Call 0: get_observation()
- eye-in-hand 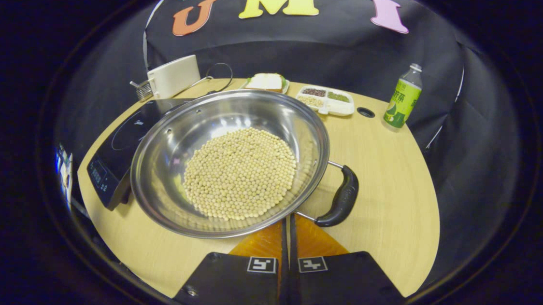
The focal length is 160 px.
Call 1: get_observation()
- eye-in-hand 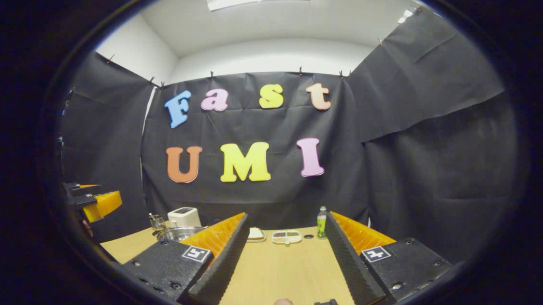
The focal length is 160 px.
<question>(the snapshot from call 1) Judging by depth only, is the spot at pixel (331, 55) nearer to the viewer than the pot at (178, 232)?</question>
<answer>No.</answer>
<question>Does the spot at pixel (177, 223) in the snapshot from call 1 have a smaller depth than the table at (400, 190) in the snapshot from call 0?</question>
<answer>No.</answer>
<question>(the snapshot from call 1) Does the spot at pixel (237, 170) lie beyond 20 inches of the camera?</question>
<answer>Yes.</answer>
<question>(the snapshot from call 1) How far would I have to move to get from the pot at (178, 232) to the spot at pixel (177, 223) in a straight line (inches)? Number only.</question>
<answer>6.5</answer>
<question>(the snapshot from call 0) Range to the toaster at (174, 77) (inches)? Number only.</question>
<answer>17.6</answer>
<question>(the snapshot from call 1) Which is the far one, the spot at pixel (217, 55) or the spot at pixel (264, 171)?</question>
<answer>spot at pixel (217, 55)</answer>
